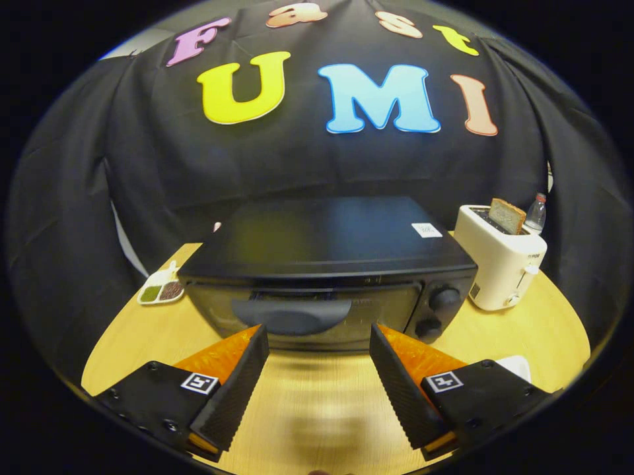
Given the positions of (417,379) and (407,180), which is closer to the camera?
(417,379)

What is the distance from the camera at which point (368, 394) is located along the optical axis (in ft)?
0.63

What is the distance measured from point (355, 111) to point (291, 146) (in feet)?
0.73

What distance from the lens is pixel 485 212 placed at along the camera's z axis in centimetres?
35.8

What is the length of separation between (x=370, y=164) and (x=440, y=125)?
295 millimetres

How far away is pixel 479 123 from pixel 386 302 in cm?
76.8

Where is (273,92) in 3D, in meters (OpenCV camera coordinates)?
(-0.131, -0.490, 0.472)

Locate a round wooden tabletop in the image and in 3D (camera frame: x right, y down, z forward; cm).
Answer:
(323,395), at (0.7, 23.5, 20.0)

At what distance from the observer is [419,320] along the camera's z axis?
0.677 feet

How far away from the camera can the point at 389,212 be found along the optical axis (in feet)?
0.97

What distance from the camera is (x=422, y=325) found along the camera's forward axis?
0.684 feet

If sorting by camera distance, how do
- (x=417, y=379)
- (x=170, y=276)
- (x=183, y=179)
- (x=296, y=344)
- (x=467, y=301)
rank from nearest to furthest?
(x=417, y=379), (x=296, y=344), (x=467, y=301), (x=170, y=276), (x=183, y=179)

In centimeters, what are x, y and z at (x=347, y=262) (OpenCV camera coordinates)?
(2.8, 2.7, 19.3)

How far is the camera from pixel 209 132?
0.52 meters

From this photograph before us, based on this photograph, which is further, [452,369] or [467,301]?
[467,301]

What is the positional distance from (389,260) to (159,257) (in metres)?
0.91

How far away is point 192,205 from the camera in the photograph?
0.63 m

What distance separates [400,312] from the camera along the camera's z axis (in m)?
0.20
